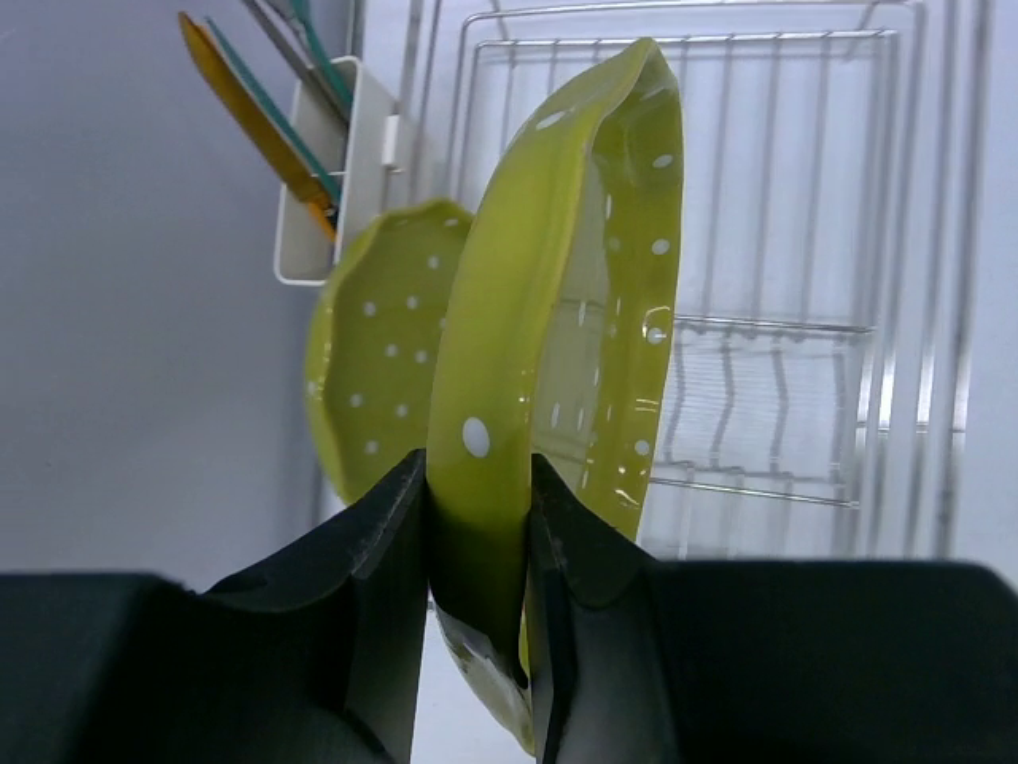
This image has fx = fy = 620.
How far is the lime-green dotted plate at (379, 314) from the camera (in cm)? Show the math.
Actual size ≈ 14.7 cm
Opposite edges: (343, 499), (404, 210)
Size in pixels = √((404 - 343)² + (499 - 210)²) = 295 px
Depth = focal length · actual size / size in pixels = 620 · 14.7 / 295 = 30.9 cm
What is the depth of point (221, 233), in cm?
39.5
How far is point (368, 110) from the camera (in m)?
0.34
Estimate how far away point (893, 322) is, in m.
0.40
